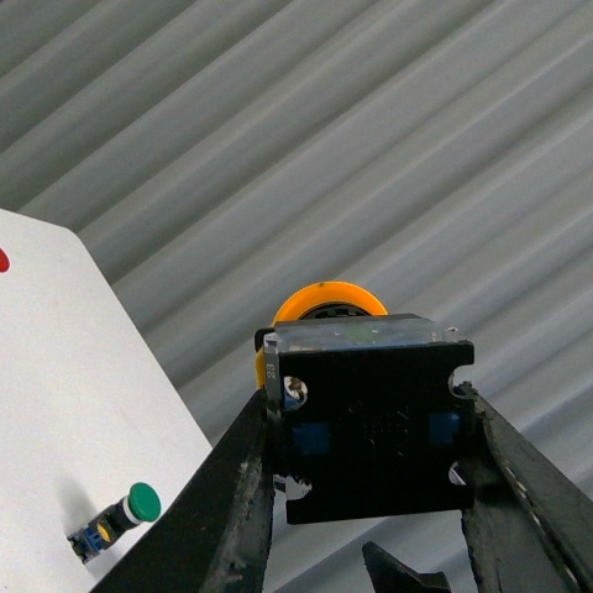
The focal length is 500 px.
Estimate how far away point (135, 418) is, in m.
0.606
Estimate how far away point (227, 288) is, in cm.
95.8
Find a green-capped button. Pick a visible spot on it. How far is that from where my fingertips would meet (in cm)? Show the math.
Where the fingertips would meet: at (357, 408), depth ≈ 10.2 cm
Green-capped button: at (145, 500), depth ≈ 40.9 cm
Forward = object depth − fingertip depth = 40.9 − 10.2 = 30.7 cm
Right of the fingertips ≈ -15.0 cm
Down from the fingertips ≈ 14.3 cm
Distance = √(forward² + right² + down²) = √(30.7² + (-15.0)² + 14.3²) = 37.0 cm
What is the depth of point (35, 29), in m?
0.972
